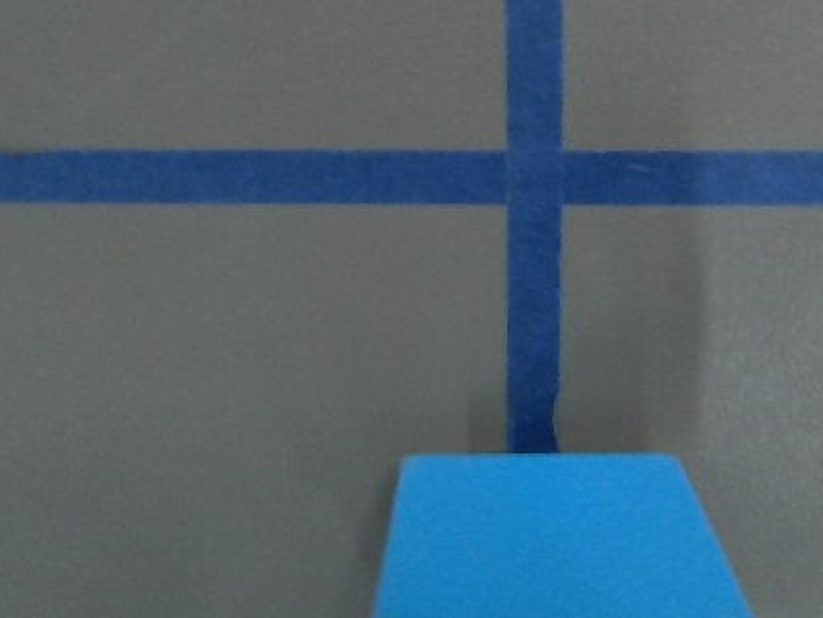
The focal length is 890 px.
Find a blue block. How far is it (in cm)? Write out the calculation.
Location: (516, 551)
Opposite edges: (386, 552), (721, 552)
Size in the image = 721 - 386 = 335 px
Actual size ≈ 4.6 cm
Depth = focal length · actual size / size in the image = 890 · 4.6 / 335 = 12.2 cm
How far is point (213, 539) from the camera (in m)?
0.177
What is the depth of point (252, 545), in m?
0.177
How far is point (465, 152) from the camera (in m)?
0.162
